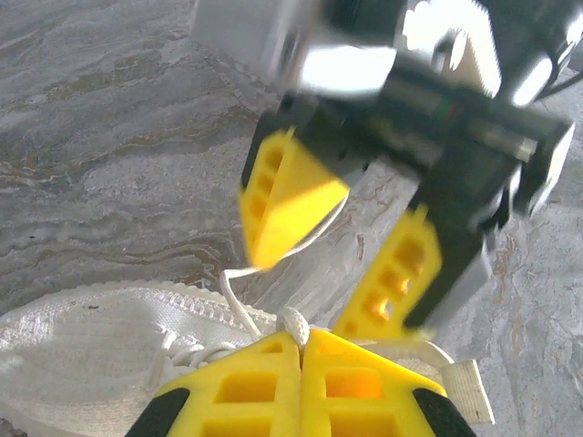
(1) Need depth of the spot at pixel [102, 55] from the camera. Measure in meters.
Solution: 0.367 m.
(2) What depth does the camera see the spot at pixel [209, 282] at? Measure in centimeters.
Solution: 24.9 cm.
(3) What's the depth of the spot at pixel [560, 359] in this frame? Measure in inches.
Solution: 10.2 in.
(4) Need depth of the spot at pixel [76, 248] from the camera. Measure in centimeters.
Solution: 24.7 cm.
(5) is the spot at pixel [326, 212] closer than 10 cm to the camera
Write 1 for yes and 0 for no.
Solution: 0
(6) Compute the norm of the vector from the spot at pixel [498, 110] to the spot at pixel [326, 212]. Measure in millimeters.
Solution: 94 mm.
